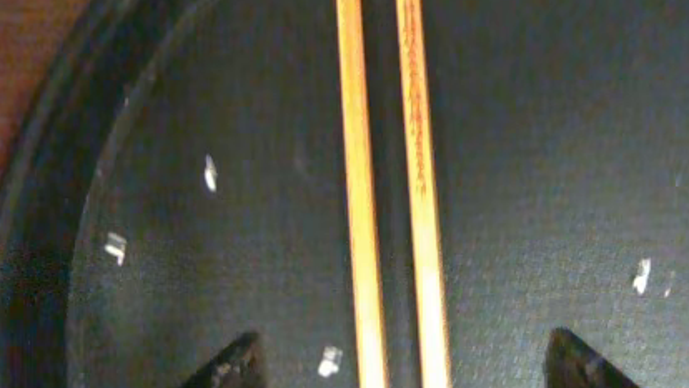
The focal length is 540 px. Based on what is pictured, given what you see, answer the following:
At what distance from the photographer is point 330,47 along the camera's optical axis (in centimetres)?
18.1

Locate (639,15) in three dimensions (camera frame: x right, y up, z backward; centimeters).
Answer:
(10.1, 6.1, -17.1)

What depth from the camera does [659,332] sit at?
0.564 feet

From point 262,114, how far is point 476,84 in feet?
0.237

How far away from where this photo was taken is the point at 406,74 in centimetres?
17.7

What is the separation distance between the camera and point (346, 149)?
7.08 inches

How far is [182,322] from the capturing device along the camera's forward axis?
7.35 inches

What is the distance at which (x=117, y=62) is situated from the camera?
0.595 feet

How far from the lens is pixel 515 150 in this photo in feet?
0.576

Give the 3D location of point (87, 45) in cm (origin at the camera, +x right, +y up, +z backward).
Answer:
(-7.8, 4.5, -17.3)

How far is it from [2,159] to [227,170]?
0.247ft

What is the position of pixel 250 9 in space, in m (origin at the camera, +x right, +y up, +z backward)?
(-0.031, 0.062, -0.183)

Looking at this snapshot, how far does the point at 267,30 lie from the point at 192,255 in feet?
0.257

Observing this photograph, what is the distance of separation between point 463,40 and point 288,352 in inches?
4.67

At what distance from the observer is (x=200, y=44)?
18.5cm

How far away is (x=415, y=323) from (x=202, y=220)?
7.8 centimetres

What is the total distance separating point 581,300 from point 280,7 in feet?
0.462

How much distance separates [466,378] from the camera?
17.8 cm
